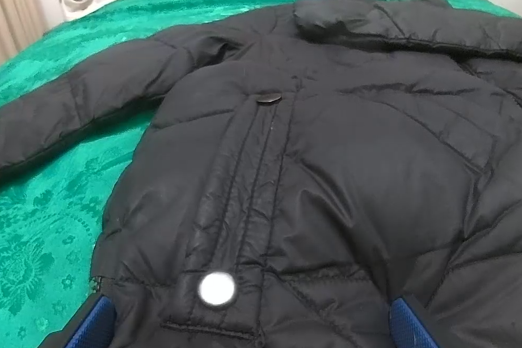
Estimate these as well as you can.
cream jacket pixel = Not in this picture
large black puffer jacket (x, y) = column 333, row 183
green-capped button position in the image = Not visible
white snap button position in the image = column 216, row 289
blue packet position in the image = Not in view
